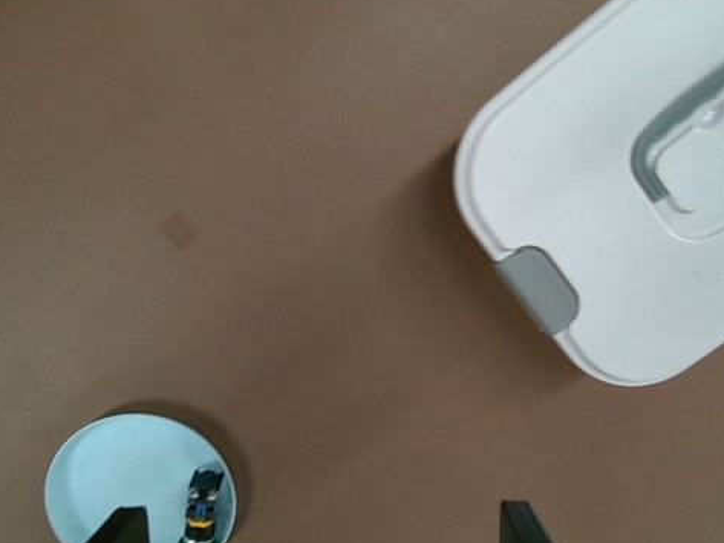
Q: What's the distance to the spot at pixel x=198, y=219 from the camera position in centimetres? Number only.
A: 54.4
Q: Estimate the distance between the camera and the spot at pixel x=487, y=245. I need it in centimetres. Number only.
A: 40.1
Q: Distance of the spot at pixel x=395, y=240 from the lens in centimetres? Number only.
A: 55.0
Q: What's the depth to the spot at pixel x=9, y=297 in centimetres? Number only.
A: 55.4
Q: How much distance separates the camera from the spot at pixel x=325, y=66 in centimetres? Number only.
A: 52.3
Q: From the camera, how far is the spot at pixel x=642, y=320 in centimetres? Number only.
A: 40.5
